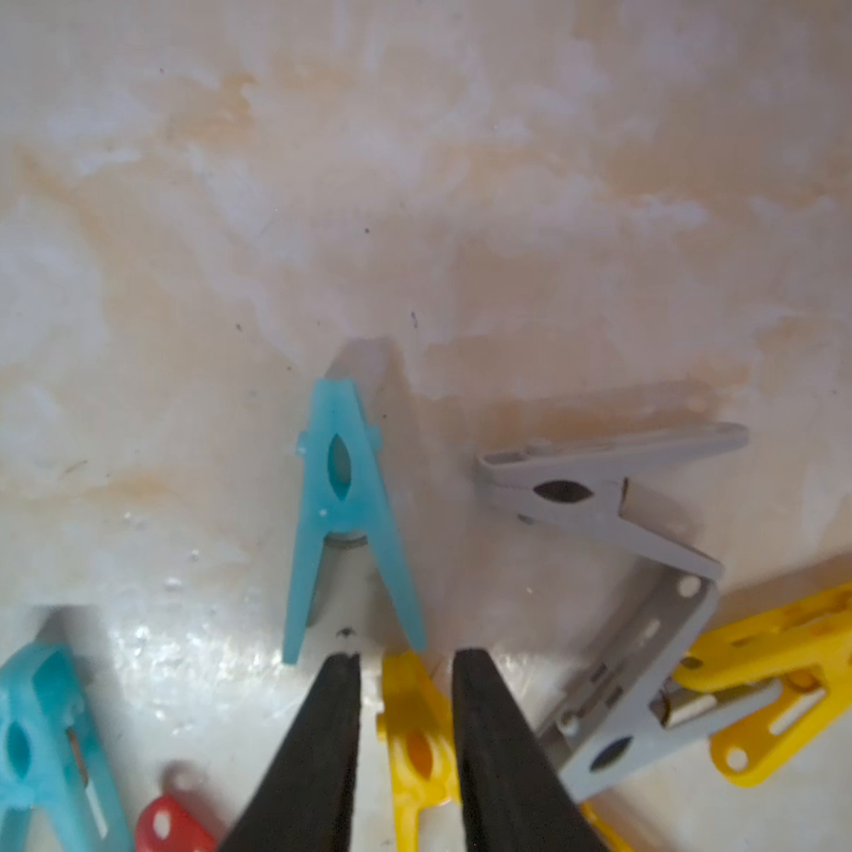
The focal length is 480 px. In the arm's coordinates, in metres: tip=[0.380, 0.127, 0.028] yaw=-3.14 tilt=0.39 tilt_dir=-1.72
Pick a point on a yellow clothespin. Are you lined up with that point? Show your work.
Yellow clothespin: pixel (412, 729)
Spot straight below the gripper: (416, 661)
Gap right in the picture ≈ -0.001 m
Gap up in the picture ≈ -0.010 m
Picture right, in the arm's axes = (cos(yaw), sin(yaw)) = (cos(-3.14), sin(-3.14)) = (-1.000, -0.002)
Picture up, in the arm's axes = (-sin(yaw), cos(yaw)) = (0.002, -1.000)
Move = gap right · picture right + gap up · picture up = -0.001 · (-1.000, -0.002) + (-0.010) · (0.002, -1.000) = (0.001, 0.010) m
New position = tip + move = (0.380, 0.127) + (0.001, 0.010) = (0.381, 0.137) m
Distance to move = √(0.001² + 0.010²) = 0.010 m
Lined up (within 0.02 m)? 0.010 < 0.02, so yes
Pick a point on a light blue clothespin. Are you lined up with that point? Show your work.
Light blue clothespin: pixel (348, 517)
Spot straight below the gripper: (416, 661)
Gap right in the picture ≈ -0.015 m
Gap up in the picture ≈ 0.034 m
Picture right, in the arm's axes = (cos(yaw), sin(yaw)) = (cos(-3.14), sin(-3.14)) = (-1.000, -0.002)
Picture up, in the arm's axes = (-sin(yaw), cos(yaw)) = (0.002, -1.000)
Move = gap right · picture right + gap up · picture up = -0.015 · (-1.000, -0.002) + 0.034 · (0.002, -1.000) = (0.015, -0.034) m
New position = tip + move = (0.380, 0.127) + (0.015, -0.034) = (0.395, 0.093) m
Distance to move = √(0.015² + (-0.034)²) = 0.037 m
Lined up (within 0.02 m)? 0.037 ≥ 0.02, so no
